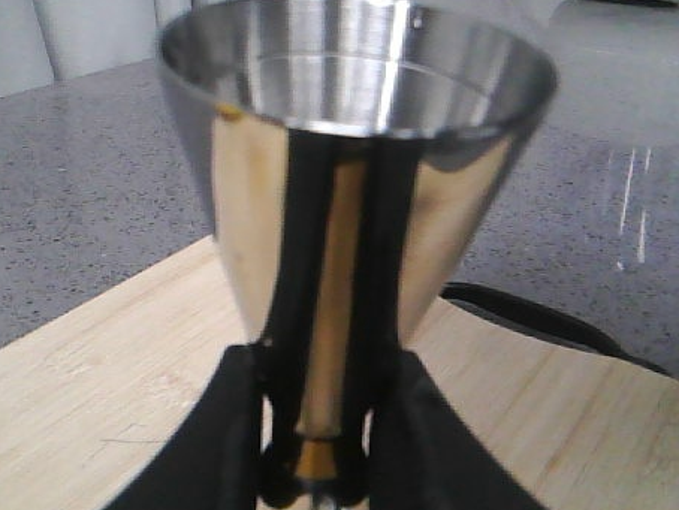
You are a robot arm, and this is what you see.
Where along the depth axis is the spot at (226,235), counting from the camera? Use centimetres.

Roughly 8.6 cm.

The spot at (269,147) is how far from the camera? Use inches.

Roughly 2.8 in.

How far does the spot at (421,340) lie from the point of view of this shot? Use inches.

Roughly 10.4 in.

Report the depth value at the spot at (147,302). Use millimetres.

Roughly 286 mm.

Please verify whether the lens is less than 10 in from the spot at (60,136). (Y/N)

N.

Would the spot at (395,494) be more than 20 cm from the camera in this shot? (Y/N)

N.

